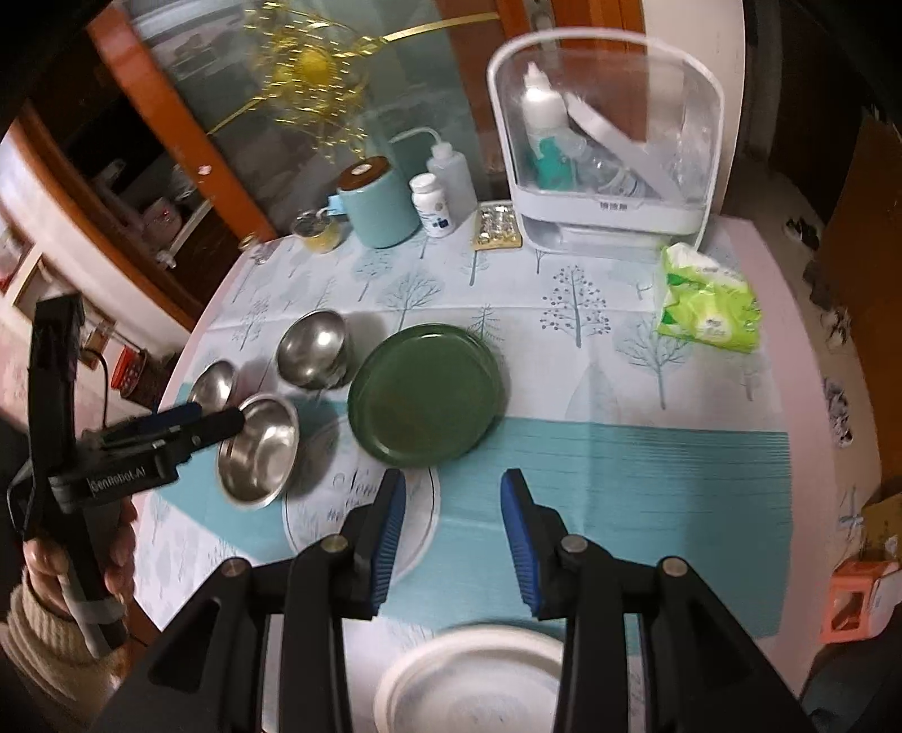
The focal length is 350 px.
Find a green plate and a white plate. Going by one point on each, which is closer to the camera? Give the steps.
Green plate: pixel (424, 398), depth ≈ 38.4 cm
White plate: pixel (477, 678), depth ≈ 23.9 cm
Depths: 23.9 < 38.4
Answer: white plate
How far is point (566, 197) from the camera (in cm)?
32.8
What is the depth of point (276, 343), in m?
0.505
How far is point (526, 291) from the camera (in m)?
0.421
